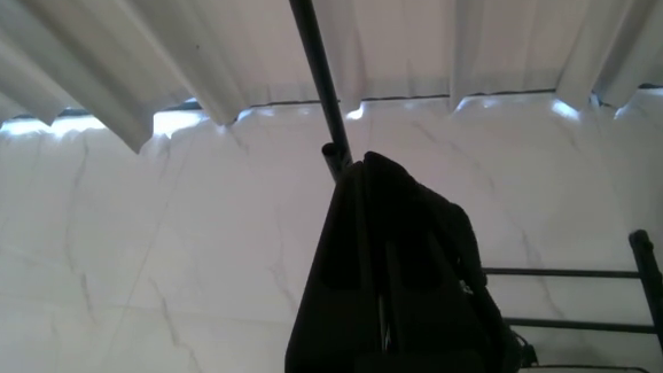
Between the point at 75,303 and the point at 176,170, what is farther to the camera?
the point at 176,170

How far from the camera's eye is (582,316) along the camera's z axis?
100.5 centimetres

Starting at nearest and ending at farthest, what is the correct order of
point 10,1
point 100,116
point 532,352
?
point 532,352 → point 10,1 → point 100,116

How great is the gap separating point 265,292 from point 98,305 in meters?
0.622

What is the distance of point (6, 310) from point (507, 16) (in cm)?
203.9

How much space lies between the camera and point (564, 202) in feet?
3.845

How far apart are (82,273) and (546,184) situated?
1.694 metres

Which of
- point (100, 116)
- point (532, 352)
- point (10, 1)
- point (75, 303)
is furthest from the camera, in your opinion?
point (100, 116)

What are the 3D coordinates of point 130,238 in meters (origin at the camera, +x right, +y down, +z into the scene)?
(-0.775, 0.199, 1.437)

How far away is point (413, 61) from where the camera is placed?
1.367 metres

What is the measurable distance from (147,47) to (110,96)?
283 millimetres

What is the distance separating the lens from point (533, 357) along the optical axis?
3.166 feet

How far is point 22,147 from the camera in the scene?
181.0 cm

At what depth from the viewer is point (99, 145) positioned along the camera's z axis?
170.7 centimetres

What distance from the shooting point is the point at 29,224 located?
157.2cm

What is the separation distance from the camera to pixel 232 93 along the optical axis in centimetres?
154.6

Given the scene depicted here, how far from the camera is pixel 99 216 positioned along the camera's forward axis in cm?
151.9

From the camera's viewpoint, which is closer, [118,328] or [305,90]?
[118,328]

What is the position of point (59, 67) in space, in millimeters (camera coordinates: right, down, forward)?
(-1011, -444, 1371)

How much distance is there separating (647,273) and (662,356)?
0.206 m

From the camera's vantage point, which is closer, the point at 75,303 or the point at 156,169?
the point at 75,303

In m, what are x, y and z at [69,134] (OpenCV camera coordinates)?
(-1.258, -0.249, 1.779)

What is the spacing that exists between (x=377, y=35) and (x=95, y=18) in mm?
982
